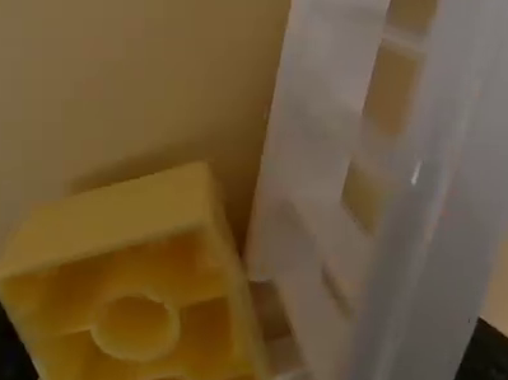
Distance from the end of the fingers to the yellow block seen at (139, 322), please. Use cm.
2.8 centimeters
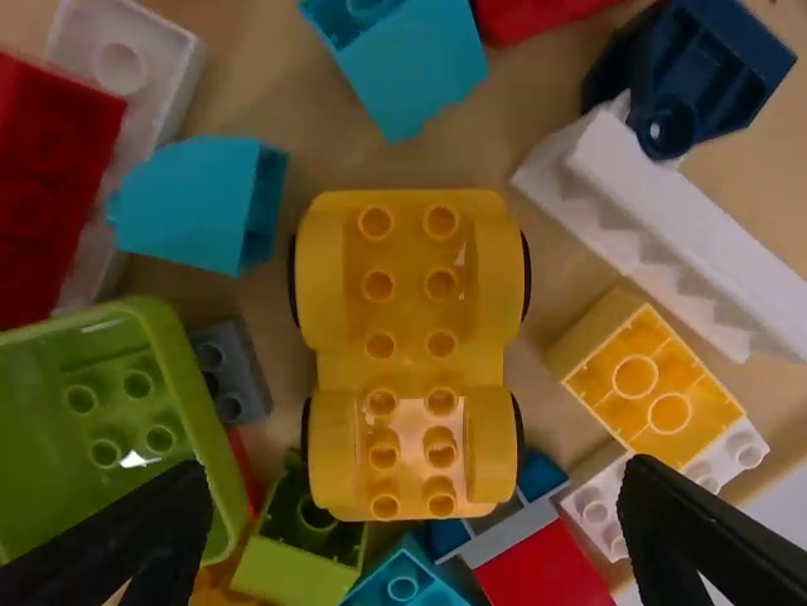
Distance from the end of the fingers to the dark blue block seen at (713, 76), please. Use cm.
11.4 centimeters
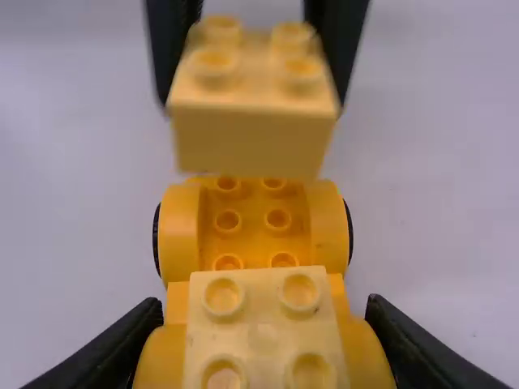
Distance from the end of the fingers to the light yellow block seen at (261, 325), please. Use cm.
3.0 centimeters
